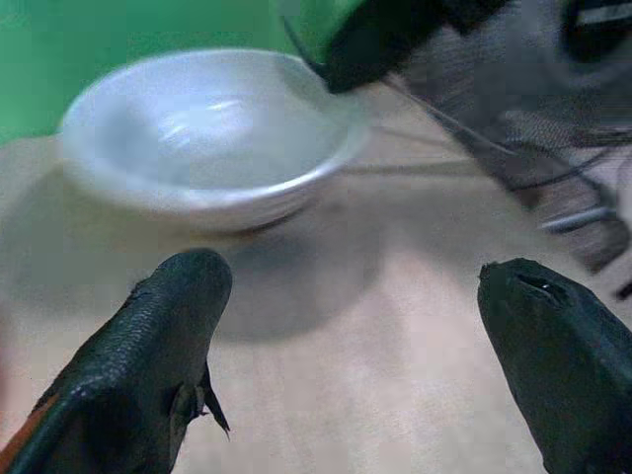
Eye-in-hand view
Range to the spot at pixel x=584, y=361 in centimetres? No need to be exact. Answer: 7 cm.
the bowl at x=207, y=138 further than 40 cm from cam
Yes or no? Answer: No.
From the spot at pixel x=434, y=172, how far is the bowl at x=207, y=138 in centimetres? No need to be exact. Answer: 16 cm.
is the camera less than 39 cm away from the spot at pixel x=434, y=172
Yes or no? Answer: Yes.
